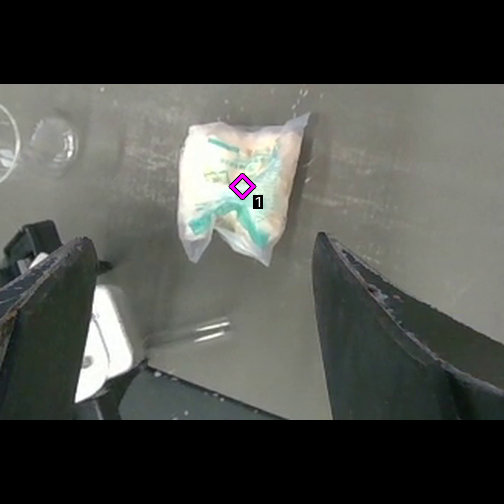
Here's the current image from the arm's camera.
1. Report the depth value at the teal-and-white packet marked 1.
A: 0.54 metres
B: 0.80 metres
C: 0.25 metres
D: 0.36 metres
D: 0.36 metres
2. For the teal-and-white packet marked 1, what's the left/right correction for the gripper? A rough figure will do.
0.02 metres to the right
